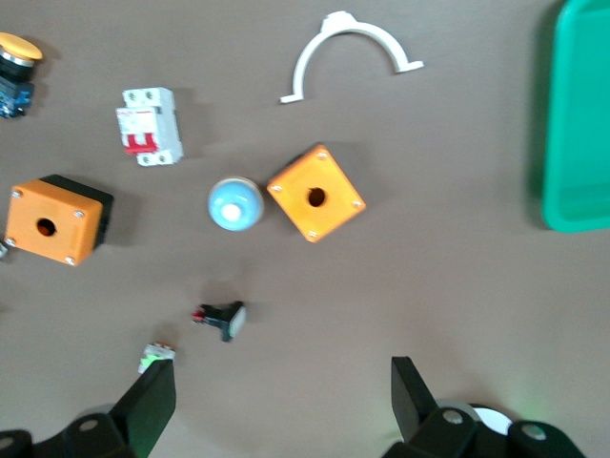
The distance between the lens and the spot at pixel (174, 421) is 0.577 meters.
Comparing how far the spot at pixel (78, 92) and the spot at pixel (17, 304) are from the camera, the farther is the spot at pixel (17, 304).
In terms of distance to the camera, between the spot at pixel (500, 70) and the spot at pixel (470, 383) the larger belongs to the spot at pixel (470, 383).
The depth of the spot at pixel (178, 207) is 0.454 meters.
From the viewpoint of this photo, the spot at pixel (329, 52) is 0.395 meters away.
